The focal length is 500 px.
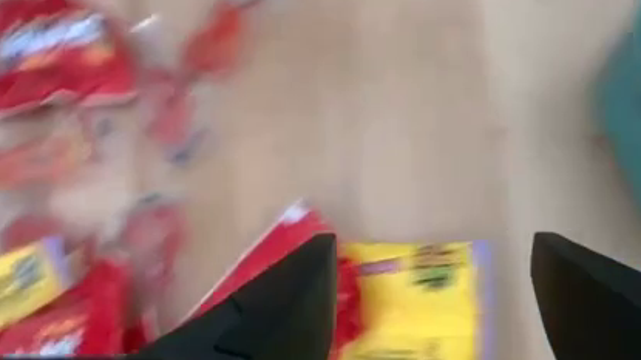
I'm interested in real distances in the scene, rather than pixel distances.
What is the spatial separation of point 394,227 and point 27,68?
203mm

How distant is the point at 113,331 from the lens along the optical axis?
0.765ft

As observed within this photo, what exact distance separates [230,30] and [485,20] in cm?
14.2

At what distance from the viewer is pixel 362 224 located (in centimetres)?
25.4

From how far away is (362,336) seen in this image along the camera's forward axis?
237 mm

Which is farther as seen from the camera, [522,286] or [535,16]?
[535,16]

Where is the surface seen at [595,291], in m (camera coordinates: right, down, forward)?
(0.044, 0.018, 0.074)

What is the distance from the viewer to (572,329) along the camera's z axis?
0.268 ft

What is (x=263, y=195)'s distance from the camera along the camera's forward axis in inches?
10.30

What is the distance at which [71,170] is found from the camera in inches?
10.40

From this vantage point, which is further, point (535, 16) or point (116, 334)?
point (535, 16)

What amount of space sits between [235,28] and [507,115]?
0.156 meters

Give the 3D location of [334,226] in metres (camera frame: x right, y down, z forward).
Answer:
(0.008, 0.023, 0.255)

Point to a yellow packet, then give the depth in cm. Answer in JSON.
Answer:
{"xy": [410, 325], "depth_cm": 23.3}

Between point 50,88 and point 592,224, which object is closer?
point 592,224

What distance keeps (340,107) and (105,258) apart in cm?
13.5

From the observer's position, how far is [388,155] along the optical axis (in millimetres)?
260

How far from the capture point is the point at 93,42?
0.889ft
